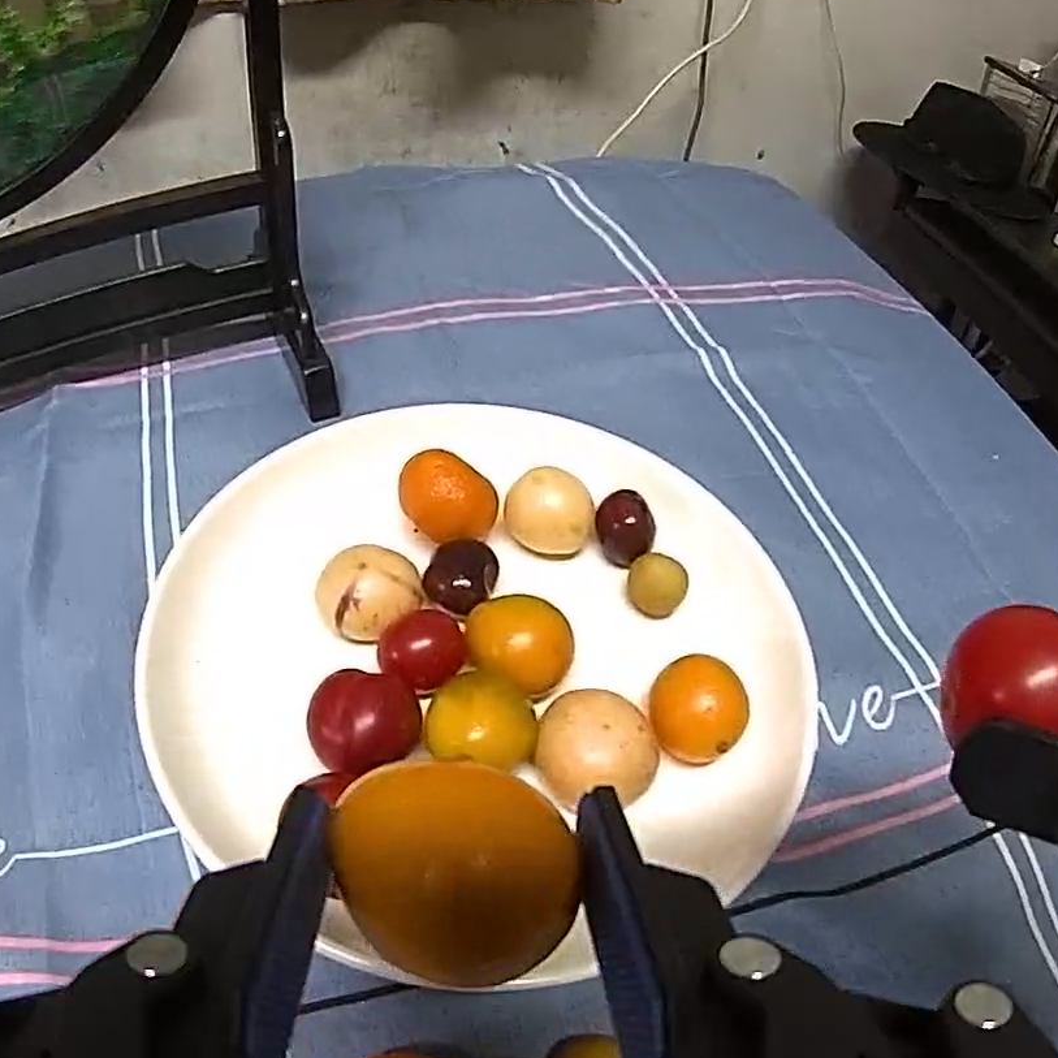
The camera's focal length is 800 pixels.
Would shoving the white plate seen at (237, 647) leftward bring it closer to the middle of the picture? no
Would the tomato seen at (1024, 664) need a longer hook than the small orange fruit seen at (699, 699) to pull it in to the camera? no
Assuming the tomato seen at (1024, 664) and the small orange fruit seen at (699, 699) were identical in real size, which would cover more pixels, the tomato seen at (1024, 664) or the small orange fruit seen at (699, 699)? the tomato
